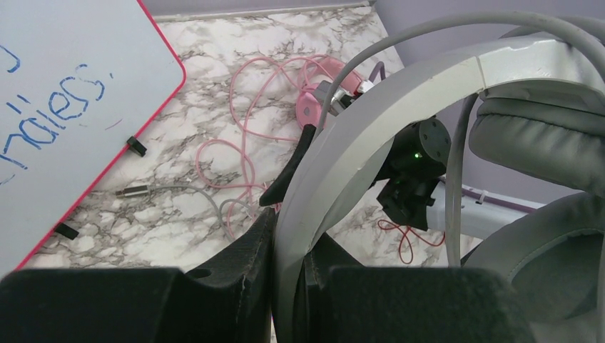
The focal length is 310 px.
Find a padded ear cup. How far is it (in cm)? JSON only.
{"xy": [539, 138], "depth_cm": 10.8}
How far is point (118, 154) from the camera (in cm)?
46.5
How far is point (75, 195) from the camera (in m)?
0.425
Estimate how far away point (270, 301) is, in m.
0.102
